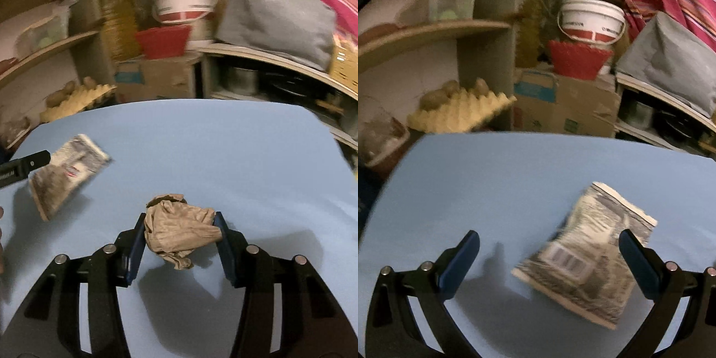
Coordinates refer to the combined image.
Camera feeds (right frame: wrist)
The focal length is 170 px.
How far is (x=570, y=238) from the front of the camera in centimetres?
12.4

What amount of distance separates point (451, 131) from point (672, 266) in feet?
1.459

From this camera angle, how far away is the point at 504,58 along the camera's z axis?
0.445 metres

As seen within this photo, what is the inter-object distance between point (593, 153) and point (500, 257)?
7.00 inches

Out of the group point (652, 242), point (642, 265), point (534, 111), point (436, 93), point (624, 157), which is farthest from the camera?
point (534, 111)

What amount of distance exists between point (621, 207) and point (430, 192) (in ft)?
0.693

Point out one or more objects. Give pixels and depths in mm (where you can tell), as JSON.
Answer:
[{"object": "grey printed snack packet", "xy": [589, 248], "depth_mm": 119}, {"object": "white bucket", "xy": [591, 19]}, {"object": "cardboard box", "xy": [566, 107], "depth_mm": 504}, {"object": "red basket", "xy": [578, 57], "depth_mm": 428}, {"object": "yellow egg tray", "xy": [459, 109], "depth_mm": 444}]

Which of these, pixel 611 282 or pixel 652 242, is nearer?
pixel 611 282

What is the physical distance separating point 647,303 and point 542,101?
57.2 cm

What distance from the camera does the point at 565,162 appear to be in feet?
0.695

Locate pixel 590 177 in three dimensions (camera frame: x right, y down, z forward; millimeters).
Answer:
(64, -2, 197)

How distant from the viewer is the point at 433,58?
40.0 cm

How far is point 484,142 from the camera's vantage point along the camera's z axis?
0.780 feet

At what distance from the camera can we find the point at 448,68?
485 mm

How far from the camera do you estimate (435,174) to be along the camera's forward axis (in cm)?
19.6

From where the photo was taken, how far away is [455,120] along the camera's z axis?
1.317 ft

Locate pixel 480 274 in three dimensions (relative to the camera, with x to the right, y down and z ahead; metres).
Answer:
(-0.048, 0.079, 0.121)

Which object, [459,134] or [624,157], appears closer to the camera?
[624,157]
